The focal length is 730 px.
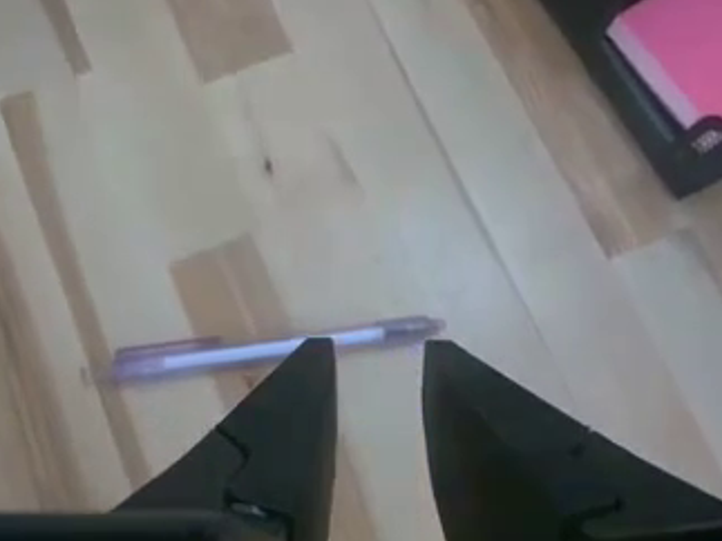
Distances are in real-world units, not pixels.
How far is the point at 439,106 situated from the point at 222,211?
0.111 m

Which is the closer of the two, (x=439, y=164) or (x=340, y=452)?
(x=340, y=452)

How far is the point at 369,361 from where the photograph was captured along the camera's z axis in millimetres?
303

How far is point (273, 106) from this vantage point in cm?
32.6

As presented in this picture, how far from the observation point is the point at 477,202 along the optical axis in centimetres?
32.6

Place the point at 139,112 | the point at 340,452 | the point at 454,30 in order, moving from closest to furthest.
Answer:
the point at 340,452 → the point at 139,112 → the point at 454,30

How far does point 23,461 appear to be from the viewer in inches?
10.96

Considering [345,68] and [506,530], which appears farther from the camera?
[345,68]

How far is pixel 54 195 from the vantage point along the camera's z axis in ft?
1.000

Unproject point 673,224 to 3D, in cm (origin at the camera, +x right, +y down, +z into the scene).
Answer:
(13.9, -2.1, 33.4)

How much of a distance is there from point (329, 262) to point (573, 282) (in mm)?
106

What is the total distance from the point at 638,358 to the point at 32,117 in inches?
11.18

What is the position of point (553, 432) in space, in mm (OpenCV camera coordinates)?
(20, 17, 77)

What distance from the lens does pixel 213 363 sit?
0.295 m

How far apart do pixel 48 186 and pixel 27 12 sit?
89 millimetres

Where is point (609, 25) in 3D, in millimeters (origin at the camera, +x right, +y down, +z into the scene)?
(113, -112, 334)

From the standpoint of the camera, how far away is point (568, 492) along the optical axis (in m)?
0.065

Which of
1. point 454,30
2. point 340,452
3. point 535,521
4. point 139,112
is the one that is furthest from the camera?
point 454,30

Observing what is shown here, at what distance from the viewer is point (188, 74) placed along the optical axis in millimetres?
325

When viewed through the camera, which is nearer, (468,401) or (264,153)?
(468,401)

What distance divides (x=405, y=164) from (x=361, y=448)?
12.4cm

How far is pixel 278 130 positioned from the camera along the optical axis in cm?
32.4

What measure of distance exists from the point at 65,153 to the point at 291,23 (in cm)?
12.0
